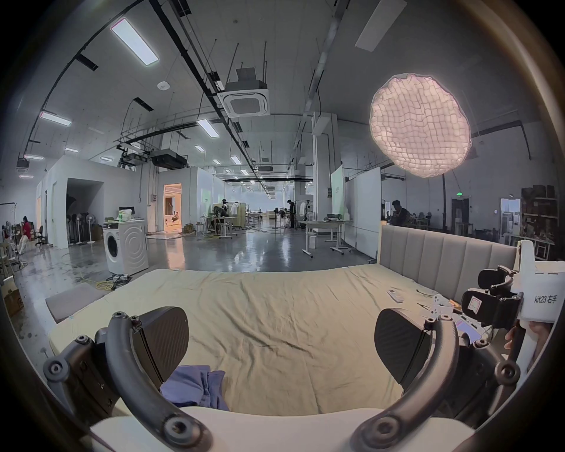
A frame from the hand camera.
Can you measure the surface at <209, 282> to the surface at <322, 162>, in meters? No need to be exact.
About 6.40 meters.

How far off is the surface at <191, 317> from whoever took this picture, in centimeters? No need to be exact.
It's 61 centimeters away.

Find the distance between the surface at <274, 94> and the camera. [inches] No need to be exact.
I'd estimate 190 inches.

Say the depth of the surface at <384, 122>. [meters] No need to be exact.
That's 1.01 meters.

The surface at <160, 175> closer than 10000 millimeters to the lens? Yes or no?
Yes.

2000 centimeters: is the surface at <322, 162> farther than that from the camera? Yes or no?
No.

